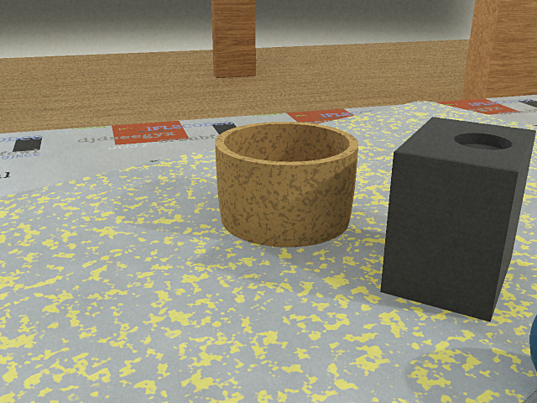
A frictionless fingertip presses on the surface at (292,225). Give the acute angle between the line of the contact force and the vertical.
86 deg.
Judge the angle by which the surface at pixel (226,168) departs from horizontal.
90 deg.
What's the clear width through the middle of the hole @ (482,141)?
0.02m.
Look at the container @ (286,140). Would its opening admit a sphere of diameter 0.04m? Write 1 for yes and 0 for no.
1
